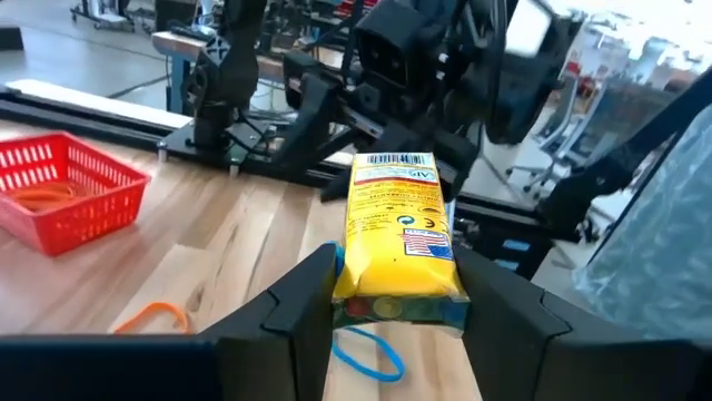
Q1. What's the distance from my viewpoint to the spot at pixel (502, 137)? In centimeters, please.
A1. The spot at pixel (502, 137) has a depth from the camera of 30.5 cm.

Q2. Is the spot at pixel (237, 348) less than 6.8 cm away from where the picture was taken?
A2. yes

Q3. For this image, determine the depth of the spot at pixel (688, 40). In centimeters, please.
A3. The spot at pixel (688, 40) has a depth from the camera of 334.3 cm.

